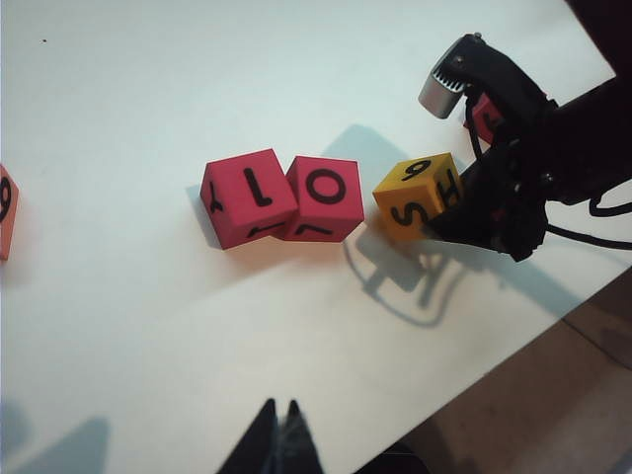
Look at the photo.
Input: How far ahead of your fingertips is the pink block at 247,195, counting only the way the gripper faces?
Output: Roughly 8 inches.
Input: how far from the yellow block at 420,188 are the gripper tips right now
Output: 10 inches.
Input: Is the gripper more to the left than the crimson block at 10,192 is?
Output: Nope.
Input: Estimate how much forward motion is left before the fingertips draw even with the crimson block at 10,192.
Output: 8 inches in the pointing direction.
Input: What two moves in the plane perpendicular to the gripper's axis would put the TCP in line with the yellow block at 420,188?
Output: Move 3 inches right and 2 inches down.
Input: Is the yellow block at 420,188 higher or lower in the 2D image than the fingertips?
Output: In the 2D image, the yellow block at 420,188 appears higher than the fingertips.
